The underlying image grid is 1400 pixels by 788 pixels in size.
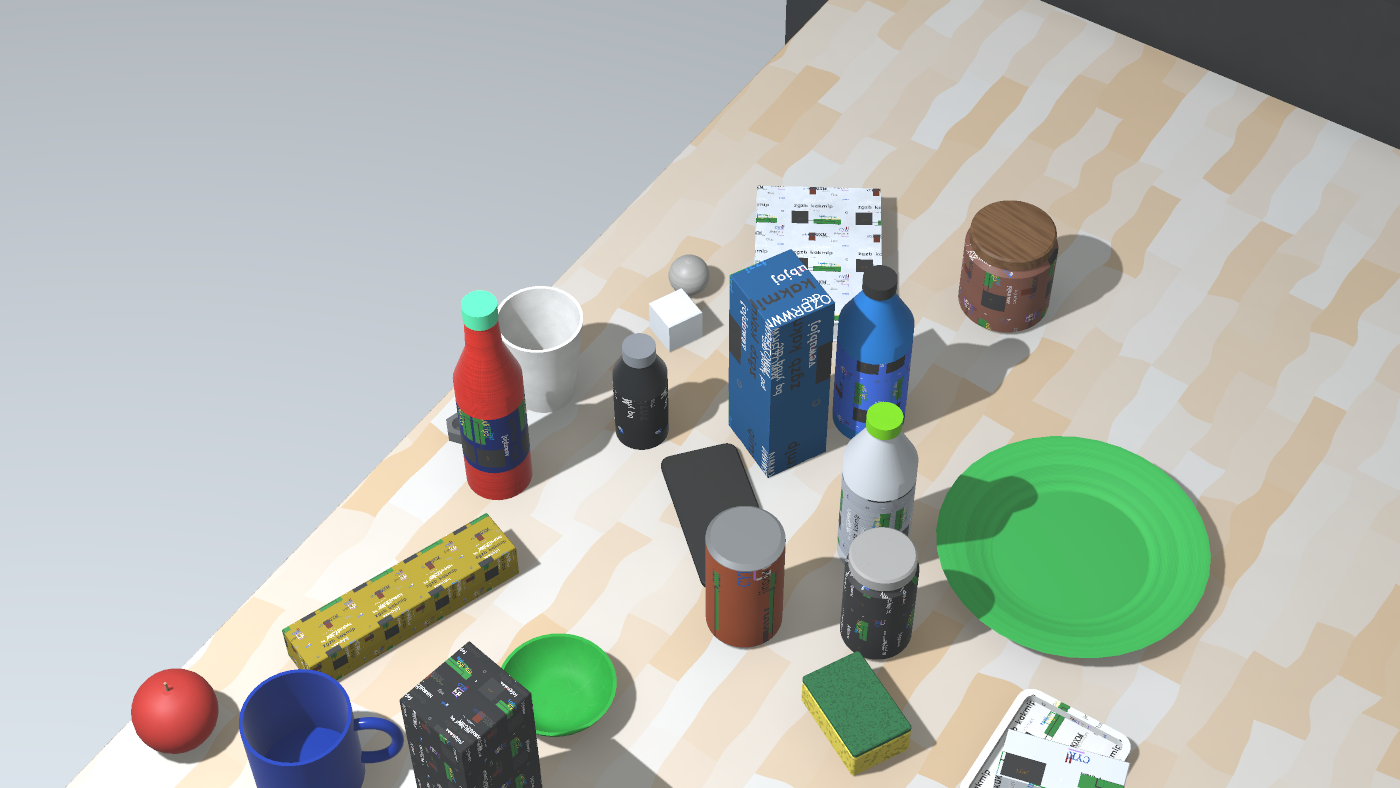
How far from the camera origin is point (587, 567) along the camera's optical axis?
6.408 ft

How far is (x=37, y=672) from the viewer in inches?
112.56

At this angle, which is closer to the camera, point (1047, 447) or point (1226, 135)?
point (1047, 447)

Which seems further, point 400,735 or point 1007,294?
point 1007,294

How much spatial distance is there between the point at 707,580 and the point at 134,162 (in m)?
1.894

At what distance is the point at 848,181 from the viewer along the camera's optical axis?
88.79 inches

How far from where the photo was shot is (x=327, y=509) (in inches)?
119.01

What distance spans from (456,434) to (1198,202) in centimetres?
78.5

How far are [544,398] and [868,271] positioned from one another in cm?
33.2

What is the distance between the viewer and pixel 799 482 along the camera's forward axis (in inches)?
79.20

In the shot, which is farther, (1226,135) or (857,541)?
(1226,135)

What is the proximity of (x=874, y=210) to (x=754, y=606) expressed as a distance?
1.677 ft

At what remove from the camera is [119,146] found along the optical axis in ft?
11.396

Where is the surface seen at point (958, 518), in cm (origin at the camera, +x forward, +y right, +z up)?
(196.6, 22.8, -11.0)

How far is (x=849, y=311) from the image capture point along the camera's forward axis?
6.386ft

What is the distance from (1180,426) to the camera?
2.051m

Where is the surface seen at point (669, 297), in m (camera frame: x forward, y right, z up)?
(2.106, -0.029, 0.091)
